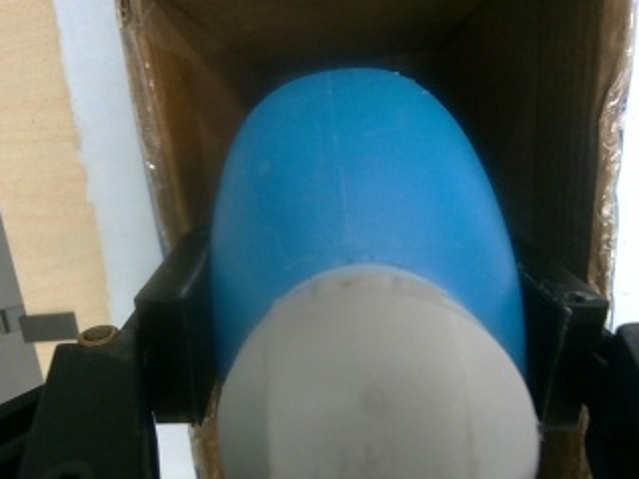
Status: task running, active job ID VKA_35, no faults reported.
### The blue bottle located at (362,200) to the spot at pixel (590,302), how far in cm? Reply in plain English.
Between the blue bottle located at (362,200) and the spot at pixel (590,302), the distance is 4.0 centimetres.

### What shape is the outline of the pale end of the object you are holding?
Rounded, like a dome

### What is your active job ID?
VKA_35

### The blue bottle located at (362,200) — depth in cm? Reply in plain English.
The depth at the blue bottle located at (362,200) is 7.2 centimetres.

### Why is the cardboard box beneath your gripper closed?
The cardboard box isn't closed; it is open at the top.

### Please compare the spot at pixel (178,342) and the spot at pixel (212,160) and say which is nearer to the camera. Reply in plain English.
Of the spot at pixel (178,342) and the spot at pixel (212,160), the camera is closer to the spot at pixel (178,342).

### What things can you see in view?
I can see a blue plastic object with a pale cap-like end, black gripper jaws, an open cardboard box and a light wooden surface.

